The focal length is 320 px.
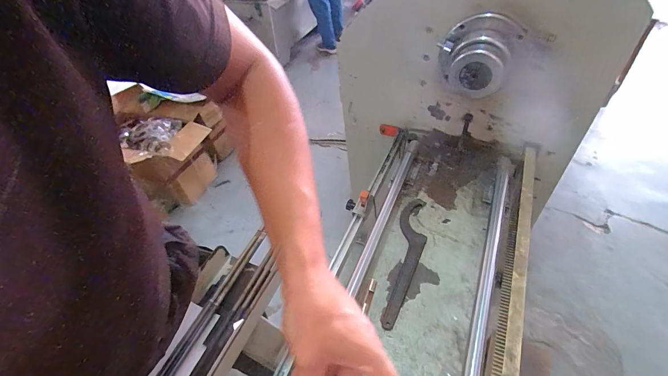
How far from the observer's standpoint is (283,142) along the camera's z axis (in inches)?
12.87

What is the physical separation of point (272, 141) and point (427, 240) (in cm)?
52.1

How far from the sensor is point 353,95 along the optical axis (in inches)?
40.85

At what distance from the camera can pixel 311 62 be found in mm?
2402

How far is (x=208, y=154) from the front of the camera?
1.849m

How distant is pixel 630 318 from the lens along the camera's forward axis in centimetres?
114.2

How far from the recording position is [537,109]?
0.791 metres

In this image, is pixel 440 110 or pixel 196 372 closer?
pixel 196 372

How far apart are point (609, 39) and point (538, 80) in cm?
13.7

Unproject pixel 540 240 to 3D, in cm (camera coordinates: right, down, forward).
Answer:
(88.0, 22.4, 137.8)

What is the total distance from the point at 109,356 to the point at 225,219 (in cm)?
156.9

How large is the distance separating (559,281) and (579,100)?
0.845 meters

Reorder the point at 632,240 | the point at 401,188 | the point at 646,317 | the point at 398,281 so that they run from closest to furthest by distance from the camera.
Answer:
the point at 398,281 < the point at 401,188 < the point at 646,317 < the point at 632,240

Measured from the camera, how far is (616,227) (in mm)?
1412

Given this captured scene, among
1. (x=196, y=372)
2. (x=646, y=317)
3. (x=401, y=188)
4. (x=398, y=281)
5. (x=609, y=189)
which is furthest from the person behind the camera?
(x=609, y=189)

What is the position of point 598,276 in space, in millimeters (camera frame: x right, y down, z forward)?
(1041, 347, 1275)

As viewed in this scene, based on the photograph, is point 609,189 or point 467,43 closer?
point 467,43

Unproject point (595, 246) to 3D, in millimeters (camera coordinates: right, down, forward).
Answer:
(1098, 246, 1360)

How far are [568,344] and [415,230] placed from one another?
85.9 centimetres

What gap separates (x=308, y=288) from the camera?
0.906ft

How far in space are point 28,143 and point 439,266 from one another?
0.673 metres

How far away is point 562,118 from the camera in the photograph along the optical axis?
0.786 metres
